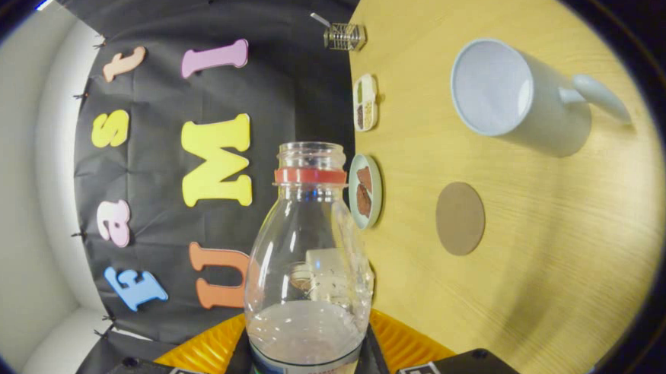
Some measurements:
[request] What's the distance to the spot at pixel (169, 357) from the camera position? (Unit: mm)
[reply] 64 mm
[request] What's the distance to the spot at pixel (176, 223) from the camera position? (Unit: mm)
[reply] 837 mm
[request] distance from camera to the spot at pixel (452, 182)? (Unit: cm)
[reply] 31.0 cm
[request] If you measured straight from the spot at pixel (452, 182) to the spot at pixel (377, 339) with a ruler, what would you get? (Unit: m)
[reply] 0.271 m
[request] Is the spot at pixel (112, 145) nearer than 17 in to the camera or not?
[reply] No
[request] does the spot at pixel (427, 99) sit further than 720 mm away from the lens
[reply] No
